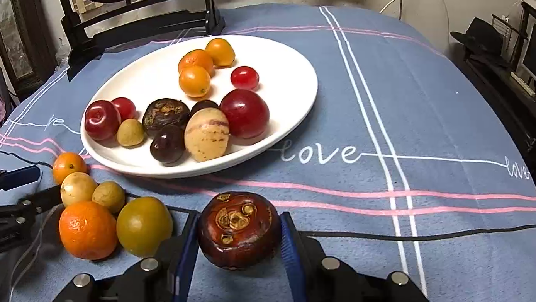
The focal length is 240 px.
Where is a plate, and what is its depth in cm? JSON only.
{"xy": [282, 60], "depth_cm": 26.1}
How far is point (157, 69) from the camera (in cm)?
30.4
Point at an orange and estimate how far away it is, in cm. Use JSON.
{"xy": [88, 230], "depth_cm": 12.4}
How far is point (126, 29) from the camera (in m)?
0.41
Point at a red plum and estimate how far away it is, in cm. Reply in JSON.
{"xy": [244, 113], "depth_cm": 17.4}
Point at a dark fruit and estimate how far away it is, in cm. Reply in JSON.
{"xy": [240, 230], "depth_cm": 10.2}
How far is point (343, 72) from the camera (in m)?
0.25
